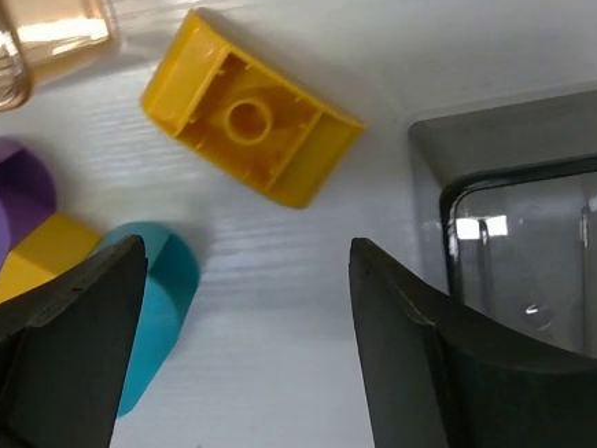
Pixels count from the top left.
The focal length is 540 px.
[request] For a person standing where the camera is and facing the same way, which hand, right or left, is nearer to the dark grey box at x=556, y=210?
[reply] right
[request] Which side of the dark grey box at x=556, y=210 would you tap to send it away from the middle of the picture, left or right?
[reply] left
